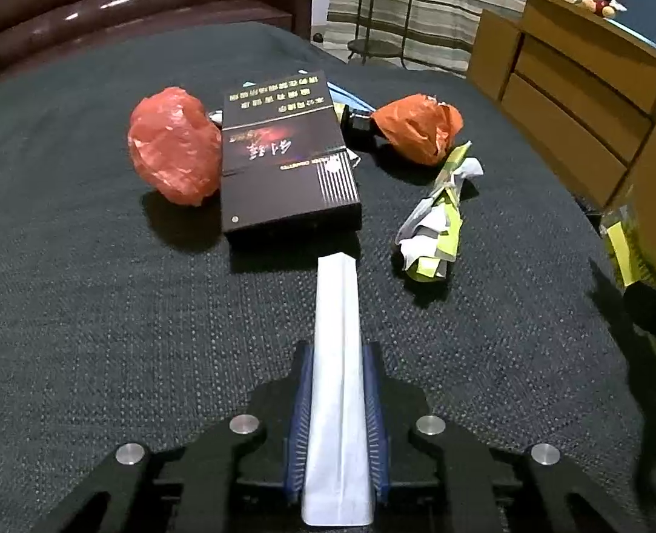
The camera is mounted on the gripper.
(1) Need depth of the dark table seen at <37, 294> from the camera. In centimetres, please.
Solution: 12.7 centimetres
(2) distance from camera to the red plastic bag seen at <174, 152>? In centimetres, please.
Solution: 13.1 centimetres
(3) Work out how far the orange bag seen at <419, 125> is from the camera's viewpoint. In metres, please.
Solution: 0.167 metres
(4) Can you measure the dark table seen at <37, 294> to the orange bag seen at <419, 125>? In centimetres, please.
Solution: 19.4 centimetres
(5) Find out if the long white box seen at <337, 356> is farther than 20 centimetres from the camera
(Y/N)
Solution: N
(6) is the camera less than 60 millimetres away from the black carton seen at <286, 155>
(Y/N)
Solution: N
